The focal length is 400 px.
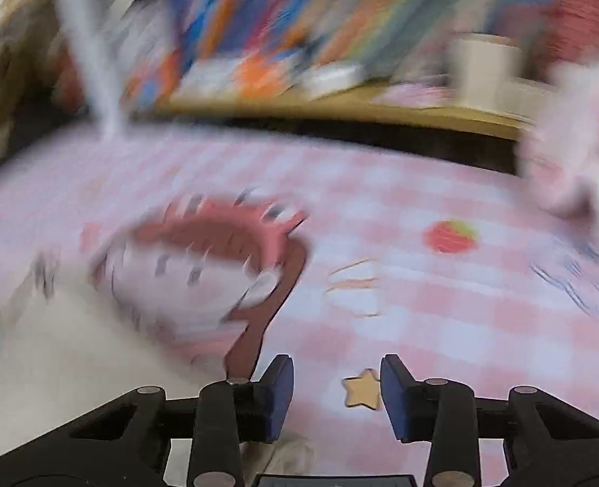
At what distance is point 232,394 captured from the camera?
8.8 centimetres

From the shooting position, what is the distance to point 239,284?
0.309 metres

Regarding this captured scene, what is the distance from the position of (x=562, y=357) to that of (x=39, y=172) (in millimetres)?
858

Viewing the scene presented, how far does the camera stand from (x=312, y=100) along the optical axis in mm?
468

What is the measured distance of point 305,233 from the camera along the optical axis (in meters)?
0.340

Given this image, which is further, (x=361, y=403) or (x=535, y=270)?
(x=535, y=270)

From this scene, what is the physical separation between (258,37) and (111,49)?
0.837 ft

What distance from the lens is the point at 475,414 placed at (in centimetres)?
7.4

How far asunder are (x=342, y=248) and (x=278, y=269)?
0.052 meters

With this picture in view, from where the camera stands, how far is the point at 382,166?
0.402 meters

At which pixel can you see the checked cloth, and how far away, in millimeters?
(455, 319), 240 millimeters

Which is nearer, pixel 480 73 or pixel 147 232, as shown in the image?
pixel 480 73

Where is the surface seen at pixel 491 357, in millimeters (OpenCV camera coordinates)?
(111, 66, 212)

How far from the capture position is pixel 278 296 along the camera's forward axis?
0.290 m

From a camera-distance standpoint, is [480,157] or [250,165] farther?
[250,165]

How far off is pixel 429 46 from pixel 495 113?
108 millimetres

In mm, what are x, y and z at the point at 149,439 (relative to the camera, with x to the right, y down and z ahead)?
(-30, 38, 69)

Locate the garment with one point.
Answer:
(53,357)

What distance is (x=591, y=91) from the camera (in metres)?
0.234
